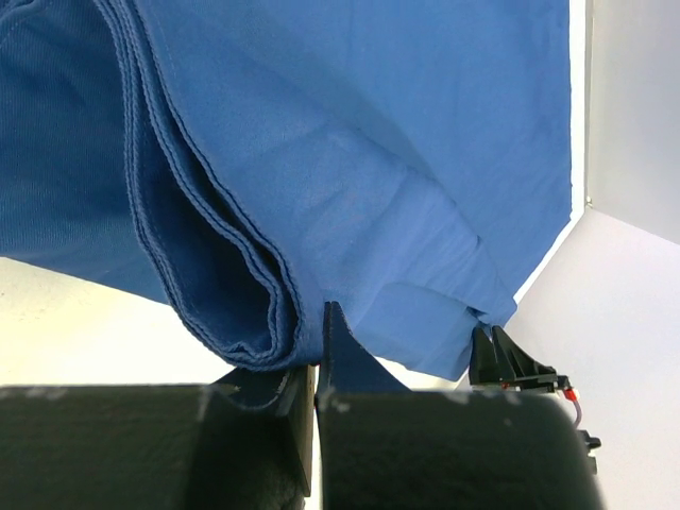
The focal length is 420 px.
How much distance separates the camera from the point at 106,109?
0.16 m

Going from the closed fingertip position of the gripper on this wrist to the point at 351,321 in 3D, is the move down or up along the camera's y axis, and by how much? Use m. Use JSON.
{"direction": "down", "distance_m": 0.032}

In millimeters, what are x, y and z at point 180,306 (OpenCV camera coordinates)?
(-44, 13, 116)

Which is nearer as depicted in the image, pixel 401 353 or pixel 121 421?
pixel 121 421

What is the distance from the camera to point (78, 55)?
146 millimetres

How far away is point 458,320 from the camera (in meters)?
0.57

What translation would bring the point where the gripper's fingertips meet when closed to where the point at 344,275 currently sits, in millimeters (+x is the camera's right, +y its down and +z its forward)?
(10, -6, 148)

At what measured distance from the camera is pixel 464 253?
18.11 inches

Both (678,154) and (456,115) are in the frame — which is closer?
(456,115)

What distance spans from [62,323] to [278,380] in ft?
0.54

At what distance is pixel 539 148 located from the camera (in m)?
0.45

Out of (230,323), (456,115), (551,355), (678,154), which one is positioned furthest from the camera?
(551,355)

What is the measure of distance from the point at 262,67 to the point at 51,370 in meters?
0.18

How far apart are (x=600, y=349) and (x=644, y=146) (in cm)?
39.0

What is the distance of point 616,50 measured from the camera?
0.46 metres

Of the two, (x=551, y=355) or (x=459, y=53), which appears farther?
(x=551, y=355)

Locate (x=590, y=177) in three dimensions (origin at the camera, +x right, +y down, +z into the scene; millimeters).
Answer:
(452, -146, 741)

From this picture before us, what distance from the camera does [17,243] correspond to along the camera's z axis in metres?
0.16

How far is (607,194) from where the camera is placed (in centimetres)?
75.9

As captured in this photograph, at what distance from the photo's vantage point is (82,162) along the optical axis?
6.48 inches

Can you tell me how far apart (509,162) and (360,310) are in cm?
22.4

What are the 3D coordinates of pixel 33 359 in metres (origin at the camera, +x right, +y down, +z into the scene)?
(-0.141, 0.046, 0.191)

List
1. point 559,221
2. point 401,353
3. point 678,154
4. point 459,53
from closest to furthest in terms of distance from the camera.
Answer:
point 459,53 < point 401,353 < point 678,154 < point 559,221

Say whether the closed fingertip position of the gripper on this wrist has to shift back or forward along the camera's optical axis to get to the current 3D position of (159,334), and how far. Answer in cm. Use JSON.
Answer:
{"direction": "forward", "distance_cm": 8.5}

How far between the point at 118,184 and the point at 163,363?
118 millimetres

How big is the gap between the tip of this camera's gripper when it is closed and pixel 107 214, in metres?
0.10

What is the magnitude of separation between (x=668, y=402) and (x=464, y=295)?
0.49 m
